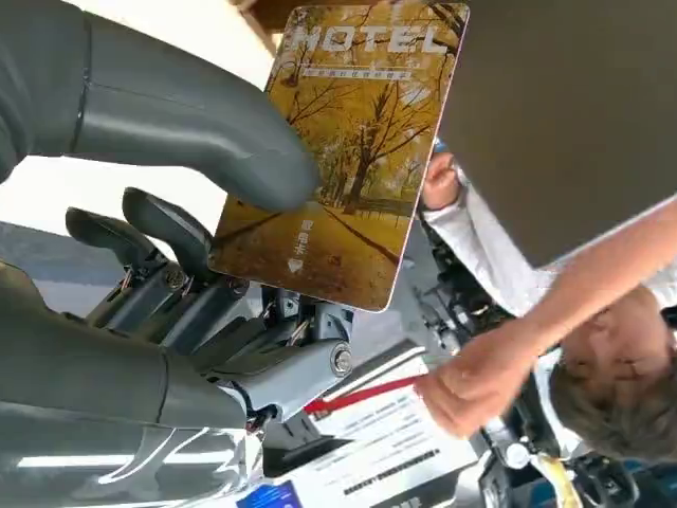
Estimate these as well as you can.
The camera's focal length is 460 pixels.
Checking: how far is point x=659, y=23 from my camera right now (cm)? 27.4 cm
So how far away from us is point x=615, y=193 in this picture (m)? 0.253 m
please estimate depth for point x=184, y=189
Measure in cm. 44.8 cm
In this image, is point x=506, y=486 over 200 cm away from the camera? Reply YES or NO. YES
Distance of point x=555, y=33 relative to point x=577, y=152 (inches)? 3.6 in
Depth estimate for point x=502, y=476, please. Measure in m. 4.161 m
